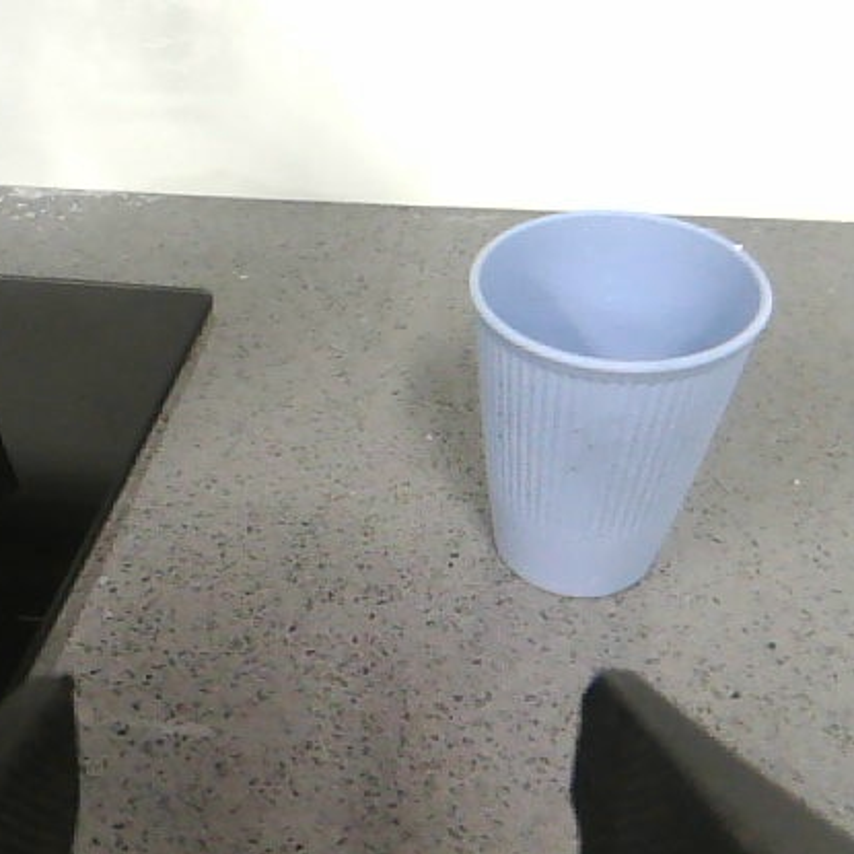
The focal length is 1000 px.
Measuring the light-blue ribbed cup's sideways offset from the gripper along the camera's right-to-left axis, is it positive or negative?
Negative

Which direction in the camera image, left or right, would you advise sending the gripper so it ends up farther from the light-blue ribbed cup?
Left

